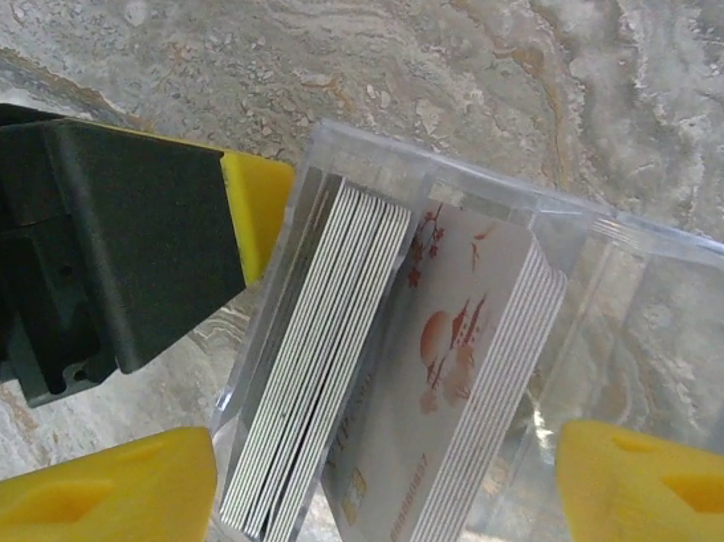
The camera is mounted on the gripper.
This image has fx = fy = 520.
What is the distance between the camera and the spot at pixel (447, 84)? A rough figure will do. 16 centimetres
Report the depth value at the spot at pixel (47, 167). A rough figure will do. 11 centimetres
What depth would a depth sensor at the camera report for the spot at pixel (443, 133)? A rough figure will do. 16 centimetres
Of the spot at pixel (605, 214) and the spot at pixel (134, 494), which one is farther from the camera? the spot at pixel (605, 214)
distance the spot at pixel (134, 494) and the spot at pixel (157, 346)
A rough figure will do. 6 centimetres
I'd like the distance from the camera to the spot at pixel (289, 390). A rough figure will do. 12 centimetres
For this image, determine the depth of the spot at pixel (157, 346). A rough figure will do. 13 centimetres
